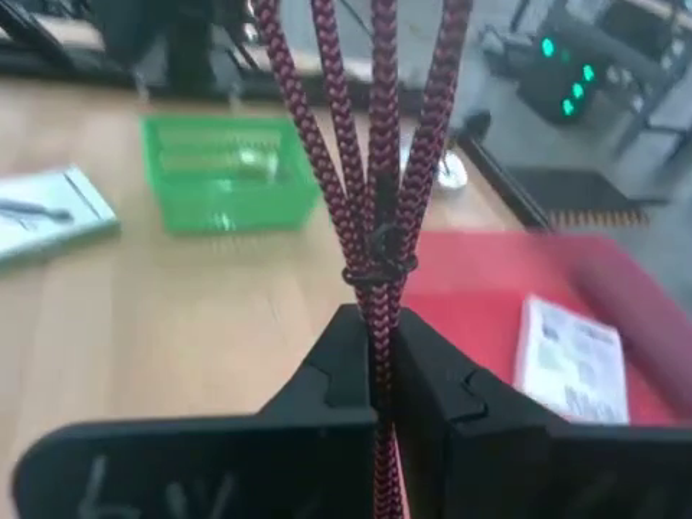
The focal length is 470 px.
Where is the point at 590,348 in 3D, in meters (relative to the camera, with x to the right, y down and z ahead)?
(0.210, 0.076, 0.403)

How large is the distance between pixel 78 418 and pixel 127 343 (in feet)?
0.187

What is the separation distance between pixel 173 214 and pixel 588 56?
3.495 metres

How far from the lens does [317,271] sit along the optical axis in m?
0.412

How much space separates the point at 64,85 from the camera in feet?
1.737

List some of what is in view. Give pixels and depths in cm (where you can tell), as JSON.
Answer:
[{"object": "knot", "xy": [376, 274], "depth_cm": 9.2}, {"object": "coiled maroon cable", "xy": [384, 130]}]

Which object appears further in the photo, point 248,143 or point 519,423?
point 248,143

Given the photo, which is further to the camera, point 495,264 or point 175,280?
point 495,264

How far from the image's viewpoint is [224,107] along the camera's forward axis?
1.902ft

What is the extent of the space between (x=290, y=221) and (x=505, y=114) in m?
3.180

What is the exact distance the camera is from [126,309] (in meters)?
0.334

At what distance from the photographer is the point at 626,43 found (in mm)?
3028

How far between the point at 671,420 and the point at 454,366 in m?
0.413

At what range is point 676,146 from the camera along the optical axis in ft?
11.034

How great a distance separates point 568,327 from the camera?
0.415 metres

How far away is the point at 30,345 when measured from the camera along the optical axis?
29.6 cm

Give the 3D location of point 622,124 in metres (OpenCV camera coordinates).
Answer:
(1.873, -0.915, 3.162)

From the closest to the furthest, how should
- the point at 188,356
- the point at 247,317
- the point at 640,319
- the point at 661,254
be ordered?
the point at 188,356, the point at 247,317, the point at 640,319, the point at 661,254
